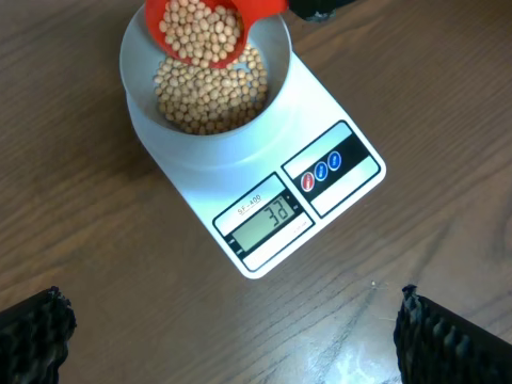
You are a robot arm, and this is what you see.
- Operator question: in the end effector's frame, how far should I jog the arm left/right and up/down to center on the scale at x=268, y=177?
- Shift 2.7 cm right and 4.3 cm down.
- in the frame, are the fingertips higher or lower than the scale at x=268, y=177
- The fingertips are lower in the frame.
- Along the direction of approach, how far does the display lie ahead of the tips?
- About 17.9 cm.
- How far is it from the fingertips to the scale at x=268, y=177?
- I estimate 19.9 cm.
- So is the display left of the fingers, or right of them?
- From what I can see, right.
